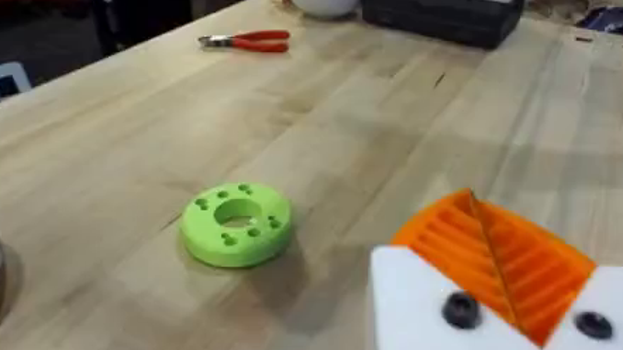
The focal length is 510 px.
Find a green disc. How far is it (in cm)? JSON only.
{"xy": [236, 218], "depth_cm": 43.2}
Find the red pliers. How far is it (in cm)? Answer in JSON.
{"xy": [255, 41], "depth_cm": 76.0}
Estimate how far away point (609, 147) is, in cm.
56.0
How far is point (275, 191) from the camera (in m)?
0.435
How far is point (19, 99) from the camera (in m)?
0.594
